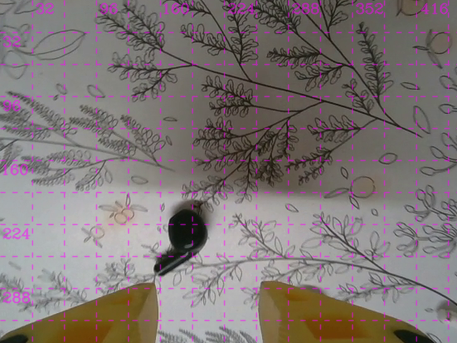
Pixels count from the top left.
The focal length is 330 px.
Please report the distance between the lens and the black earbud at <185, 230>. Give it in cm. about 13 centimetres
